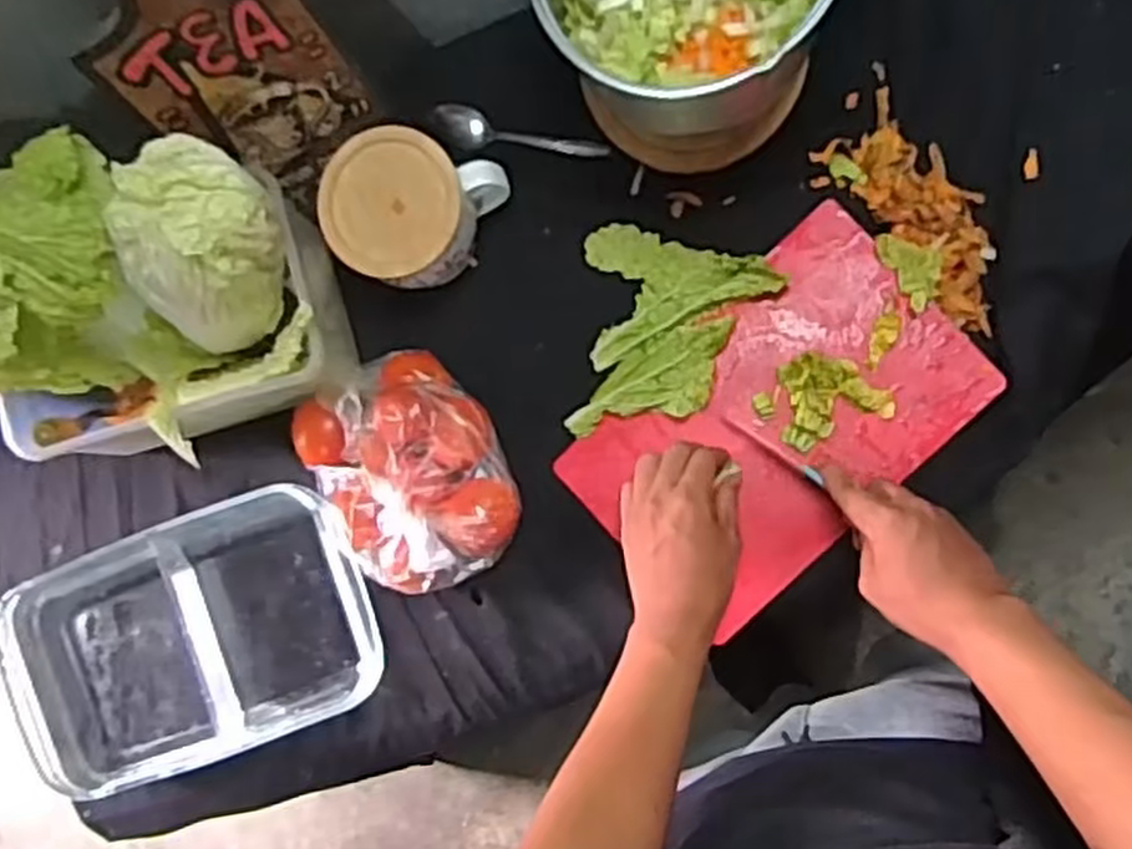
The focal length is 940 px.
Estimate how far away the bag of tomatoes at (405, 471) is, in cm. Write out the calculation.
Edge pixels: (363, 370), (469, 579)
Actual span ~ 17.0 cm
Span in the image = sqrt((469 - 363)**2 + (579 - 370)**2) = 234 px
Depth = focal length * actual span / span in the image = 940 * 17.0 / 234 = 68.3 cm
